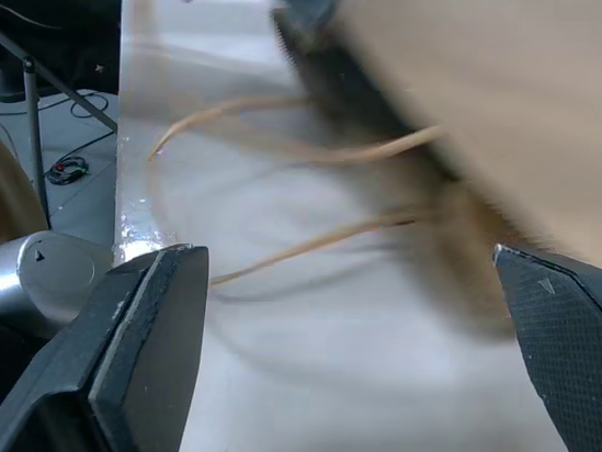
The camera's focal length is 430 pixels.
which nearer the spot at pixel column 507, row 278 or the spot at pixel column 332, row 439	spot at pixel column 507, row 278
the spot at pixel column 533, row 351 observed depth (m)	0.086
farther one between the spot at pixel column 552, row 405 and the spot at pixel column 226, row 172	spot at pixel column 226, row 172
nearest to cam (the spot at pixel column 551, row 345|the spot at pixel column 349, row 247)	spot at pixel column 551, row 345
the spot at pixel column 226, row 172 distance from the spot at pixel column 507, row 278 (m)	0.160
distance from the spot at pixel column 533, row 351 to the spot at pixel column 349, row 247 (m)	0.106
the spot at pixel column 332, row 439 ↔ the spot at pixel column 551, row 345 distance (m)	0.078
